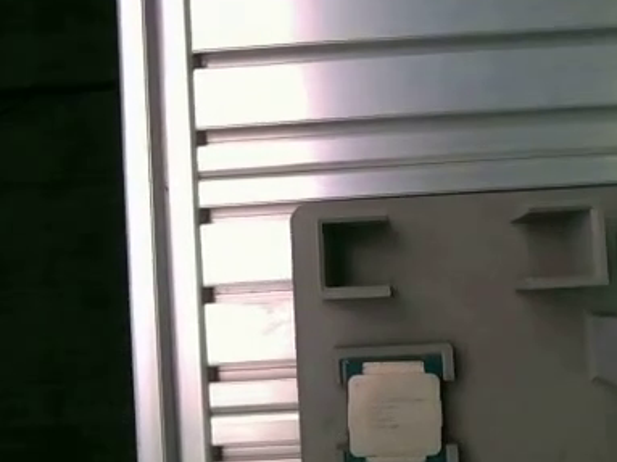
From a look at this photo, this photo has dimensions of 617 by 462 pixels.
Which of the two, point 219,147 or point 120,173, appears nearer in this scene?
point 219,147

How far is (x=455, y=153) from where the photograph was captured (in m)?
0.320

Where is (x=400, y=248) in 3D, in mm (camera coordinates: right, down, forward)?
(45, 9, 312)

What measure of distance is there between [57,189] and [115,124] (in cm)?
16.1

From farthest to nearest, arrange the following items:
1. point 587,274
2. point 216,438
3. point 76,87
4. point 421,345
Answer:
point 76,87 → point 216,438 → point 421,345 → point 587,274

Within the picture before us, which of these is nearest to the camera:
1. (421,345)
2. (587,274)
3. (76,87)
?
(587,274)

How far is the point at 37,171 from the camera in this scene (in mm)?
1240

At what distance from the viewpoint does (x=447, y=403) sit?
302 millimetres

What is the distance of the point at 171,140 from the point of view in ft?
1.104

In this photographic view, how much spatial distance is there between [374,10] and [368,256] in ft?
0.414

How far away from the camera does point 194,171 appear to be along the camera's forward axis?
33.4cm

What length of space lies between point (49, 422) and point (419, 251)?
1082 millimetres

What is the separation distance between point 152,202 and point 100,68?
38.86 inches

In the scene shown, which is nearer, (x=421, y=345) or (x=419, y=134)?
(x=421, y=345)

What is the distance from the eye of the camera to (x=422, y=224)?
31.2cm

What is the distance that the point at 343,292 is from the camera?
27.5cm

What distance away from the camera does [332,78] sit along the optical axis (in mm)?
330

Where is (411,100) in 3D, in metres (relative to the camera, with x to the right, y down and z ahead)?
(0.052, -0.066, 0.324)

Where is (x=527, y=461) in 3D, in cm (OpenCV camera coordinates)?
(10.6, 11.1, 29.5)

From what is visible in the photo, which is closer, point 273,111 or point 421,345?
point 421,345

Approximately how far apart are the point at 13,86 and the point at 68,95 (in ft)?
0.334

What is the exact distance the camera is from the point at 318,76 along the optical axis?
0.330 meters

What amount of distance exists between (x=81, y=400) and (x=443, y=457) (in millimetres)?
1039
